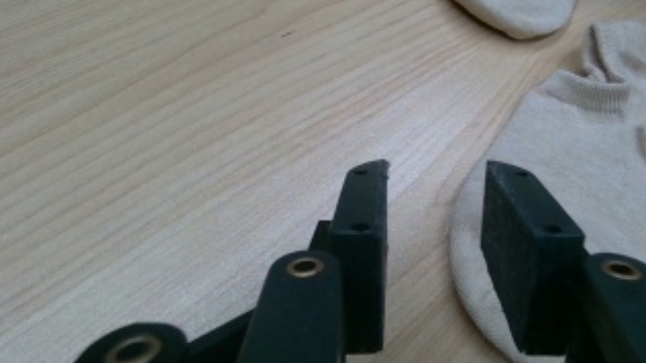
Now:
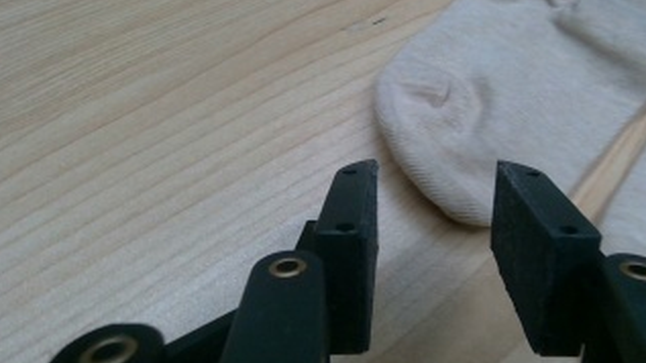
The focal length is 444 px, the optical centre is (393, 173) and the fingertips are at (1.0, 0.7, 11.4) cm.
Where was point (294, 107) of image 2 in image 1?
[212, 110]
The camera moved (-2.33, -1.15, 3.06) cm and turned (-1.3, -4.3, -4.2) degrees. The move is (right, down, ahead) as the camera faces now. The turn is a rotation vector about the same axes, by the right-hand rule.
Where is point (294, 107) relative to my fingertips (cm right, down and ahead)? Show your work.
Same point in image 1: (212, 110)
Lens distortion: small
Without the rotation = (212, 110) rotated by (1.3, 4.3, 4.2) degrees = (254, 90)
Disparity in x = 254 − 294 = -40 px
Pixels from centre = 254 − 393 = -139 px
Depth = (focal length × move right − pixels from centre × move ahead) / disparity = (444 × (-2.33) − (-139) × 3.06) / (-40) = (-1034.52 − (-425.34)) / (-40) = -609.18 / (-40) = 15.2 cm
Right of the camera = (x − centre x) × depth / focal length = (294 − 393) × 15.2 / 444 = -3.4 cm
Down from the camera = (y − centre y) × depth / focal length = (107 − 173) × 15.2 / 444 = -2.3 cm
Offset = (right, down, depth) − fingertips = (-3.4, -2.3, 15.2) − (1.0, 0.7, 11.4) = (-4.4, -3.0, 3.8) cm
If I closed now, would that point be between the fingertips? no
